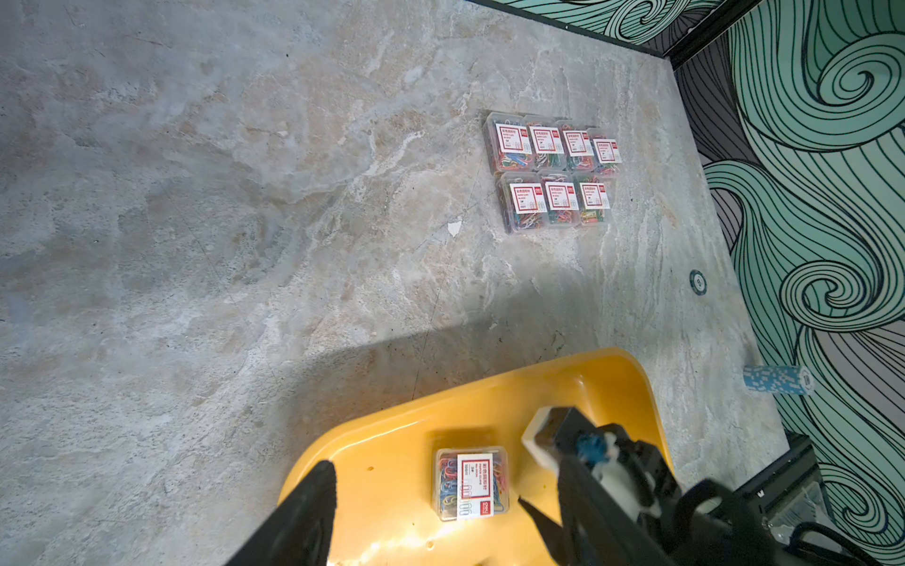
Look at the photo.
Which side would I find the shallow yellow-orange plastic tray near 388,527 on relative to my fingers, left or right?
Left!
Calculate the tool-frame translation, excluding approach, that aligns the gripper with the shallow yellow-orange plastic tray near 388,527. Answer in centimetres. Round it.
5 centimetres left and 20 centimetres down.
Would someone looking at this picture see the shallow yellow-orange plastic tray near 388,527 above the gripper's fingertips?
No.
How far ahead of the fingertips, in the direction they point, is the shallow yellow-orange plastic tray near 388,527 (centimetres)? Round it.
9 centimetres forward.
